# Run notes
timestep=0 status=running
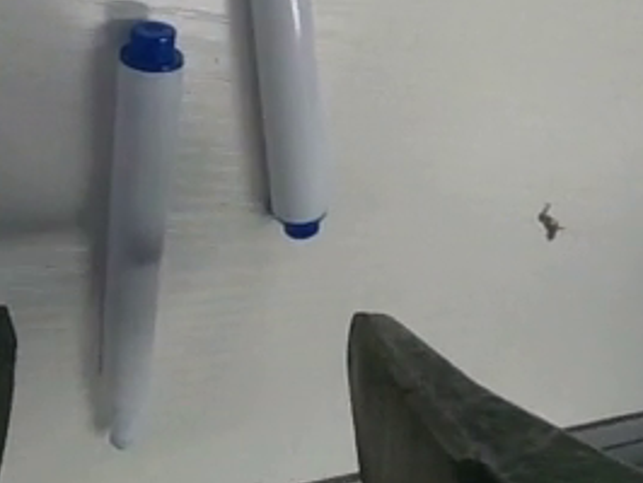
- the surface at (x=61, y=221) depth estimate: 15.0 centimetres.
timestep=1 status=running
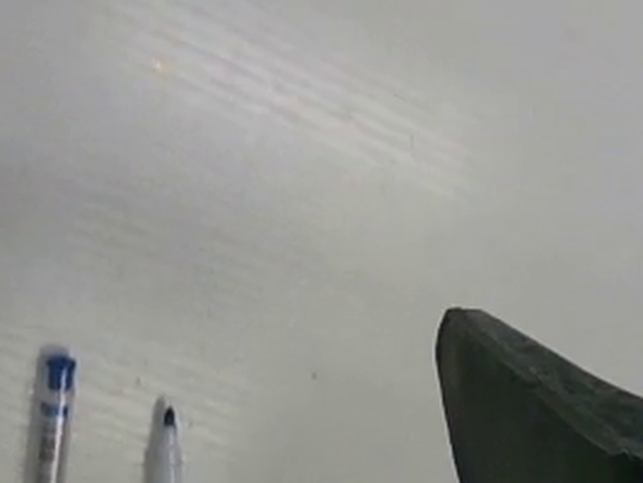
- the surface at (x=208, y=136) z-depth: 26.5 centimetres.
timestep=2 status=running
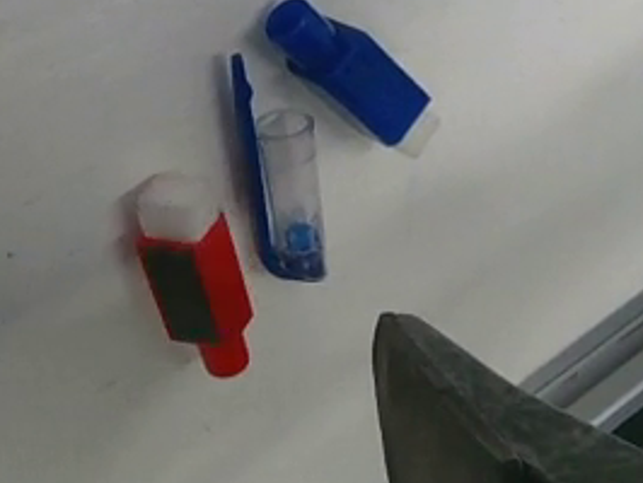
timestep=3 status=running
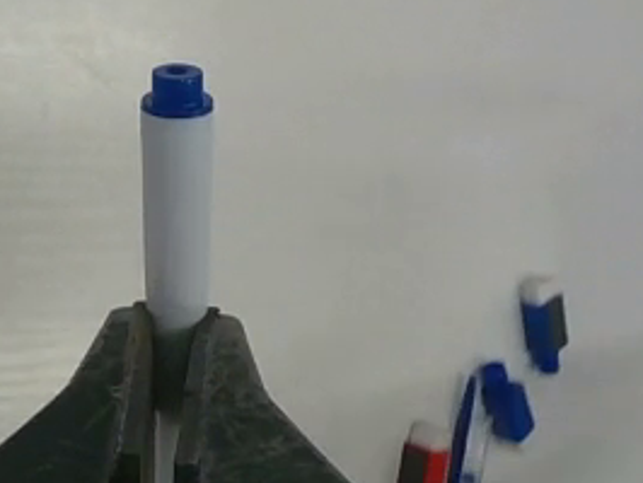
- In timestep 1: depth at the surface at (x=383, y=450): 31.8 centimetres.
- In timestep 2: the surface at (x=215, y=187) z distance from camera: 17.0 centimetres.
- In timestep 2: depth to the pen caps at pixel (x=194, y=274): 16.0 centimetres.
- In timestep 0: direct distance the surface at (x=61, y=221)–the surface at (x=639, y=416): 22.1 centimetres.
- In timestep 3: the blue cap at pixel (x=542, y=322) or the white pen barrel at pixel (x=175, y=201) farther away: The blue cap.
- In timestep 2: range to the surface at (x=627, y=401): 27.9 centimetres.
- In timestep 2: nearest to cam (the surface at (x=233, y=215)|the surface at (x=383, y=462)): The surface at (x=233, y=215).
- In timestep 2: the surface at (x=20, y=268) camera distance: 15.3 centimetres.
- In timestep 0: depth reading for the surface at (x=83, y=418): 17.7 centimetres.
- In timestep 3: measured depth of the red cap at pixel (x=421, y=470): 34.3 centimetres.
